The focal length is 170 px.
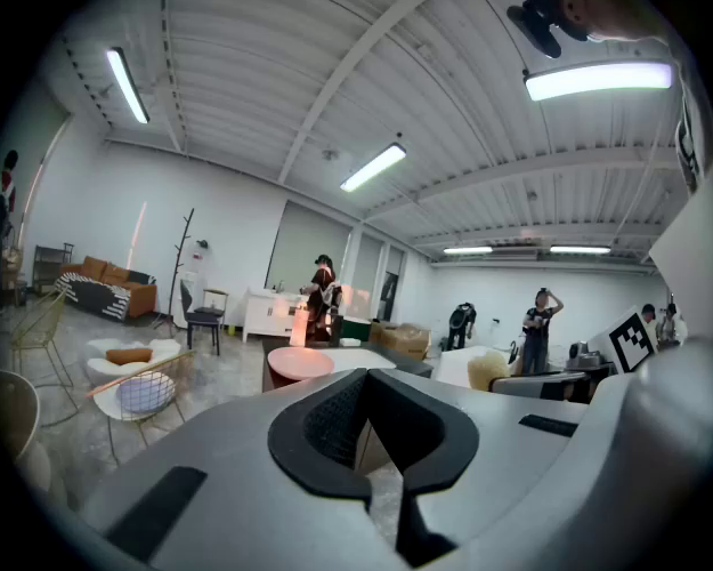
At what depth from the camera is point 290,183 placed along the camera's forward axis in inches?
110.42

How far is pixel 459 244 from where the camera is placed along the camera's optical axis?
12.801 ft

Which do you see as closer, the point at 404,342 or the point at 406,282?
the point at 404,342

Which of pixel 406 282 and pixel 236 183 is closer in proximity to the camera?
pixel 236 183

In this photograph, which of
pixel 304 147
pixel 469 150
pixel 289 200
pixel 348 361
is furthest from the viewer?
pixel 289 200

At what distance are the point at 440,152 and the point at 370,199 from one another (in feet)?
5.549

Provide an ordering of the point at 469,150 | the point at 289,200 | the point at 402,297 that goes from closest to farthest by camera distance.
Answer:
the point at 469,150 → the point at 289,200 → the point at 402,297

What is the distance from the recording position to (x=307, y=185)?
2.985 meters

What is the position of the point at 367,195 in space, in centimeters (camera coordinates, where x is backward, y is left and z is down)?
(-308.0, -20.9, -171.2)

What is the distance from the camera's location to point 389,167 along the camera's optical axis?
2.168 m

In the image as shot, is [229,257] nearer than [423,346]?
Yes

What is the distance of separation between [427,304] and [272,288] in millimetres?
4593

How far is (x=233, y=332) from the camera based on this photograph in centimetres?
241.1

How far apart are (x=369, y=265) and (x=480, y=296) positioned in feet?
10.624

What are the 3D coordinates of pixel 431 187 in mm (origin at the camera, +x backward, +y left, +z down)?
(-2334, -1154, -1515)

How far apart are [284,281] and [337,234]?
1.550 metres

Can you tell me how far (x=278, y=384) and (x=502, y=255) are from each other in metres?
5.099

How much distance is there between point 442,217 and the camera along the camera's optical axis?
317.9 centimetres

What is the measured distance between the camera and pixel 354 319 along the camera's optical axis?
3.733 m

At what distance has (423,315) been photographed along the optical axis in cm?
533.5

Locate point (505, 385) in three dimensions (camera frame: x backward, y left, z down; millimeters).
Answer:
(-129, -153, 104)

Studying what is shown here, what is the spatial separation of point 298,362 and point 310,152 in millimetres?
2713

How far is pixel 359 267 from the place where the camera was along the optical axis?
4.130 metres
